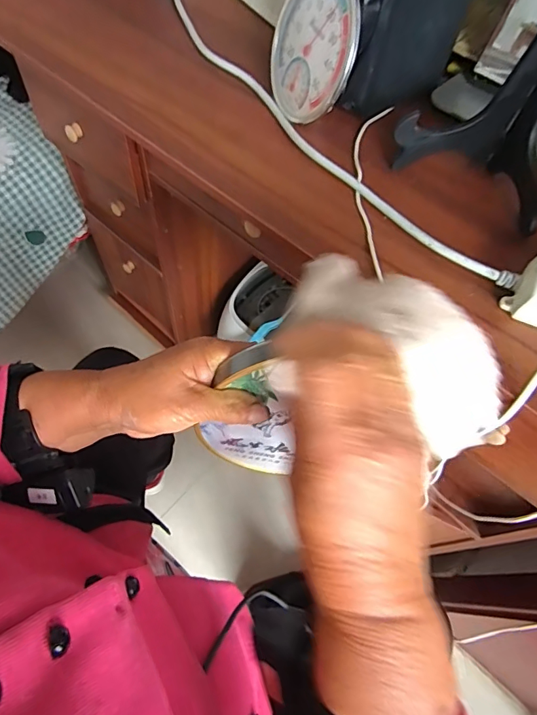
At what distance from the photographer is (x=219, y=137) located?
1.580ft

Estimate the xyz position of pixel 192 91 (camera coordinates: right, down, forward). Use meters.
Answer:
(-0.093, -0.296, 0.513)

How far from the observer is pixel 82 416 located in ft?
0.978

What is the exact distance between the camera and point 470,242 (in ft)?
1.506

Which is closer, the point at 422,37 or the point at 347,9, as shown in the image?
the point at 347,9

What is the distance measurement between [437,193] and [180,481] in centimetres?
77.4

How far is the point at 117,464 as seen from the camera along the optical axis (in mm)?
875

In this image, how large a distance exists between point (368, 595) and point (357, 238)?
30.6 cm

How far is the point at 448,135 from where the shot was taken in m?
0.451

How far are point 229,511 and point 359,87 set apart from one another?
0.806 m

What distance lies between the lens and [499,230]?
1.515ft

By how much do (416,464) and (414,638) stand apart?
81mm

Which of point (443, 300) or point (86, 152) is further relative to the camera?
point (86, 152)

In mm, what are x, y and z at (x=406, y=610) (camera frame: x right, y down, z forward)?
(62, 121, 228)

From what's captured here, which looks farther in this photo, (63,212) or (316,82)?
(63,212)

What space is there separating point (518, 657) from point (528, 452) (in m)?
0.692

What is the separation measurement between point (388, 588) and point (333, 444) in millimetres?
74

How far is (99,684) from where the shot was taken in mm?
209

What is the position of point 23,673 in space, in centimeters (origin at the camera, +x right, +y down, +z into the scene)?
(-11.0, 14.1, 18.2)

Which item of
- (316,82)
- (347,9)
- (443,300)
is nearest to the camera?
(443,300)

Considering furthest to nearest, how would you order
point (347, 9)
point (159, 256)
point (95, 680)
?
point (159, 256) > point (347, 9) > point (95, 680)

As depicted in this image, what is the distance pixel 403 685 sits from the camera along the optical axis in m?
0.217

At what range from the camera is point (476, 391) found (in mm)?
315
